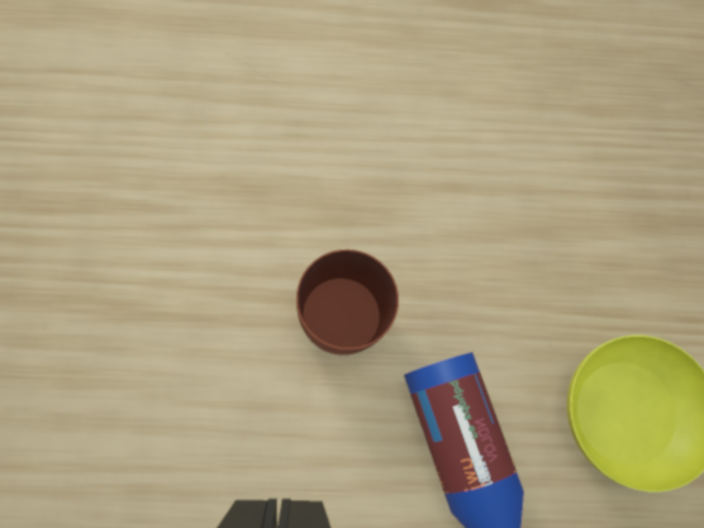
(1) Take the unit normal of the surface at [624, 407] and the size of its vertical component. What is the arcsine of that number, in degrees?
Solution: 90 deg
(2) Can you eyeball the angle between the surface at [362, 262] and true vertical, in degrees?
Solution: 2 deg
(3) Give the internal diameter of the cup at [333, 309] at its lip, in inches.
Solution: 2.7 in
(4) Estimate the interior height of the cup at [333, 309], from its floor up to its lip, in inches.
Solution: 2.3 in
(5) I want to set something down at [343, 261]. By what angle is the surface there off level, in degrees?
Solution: 87 deg
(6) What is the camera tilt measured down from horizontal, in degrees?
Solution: 73 deg
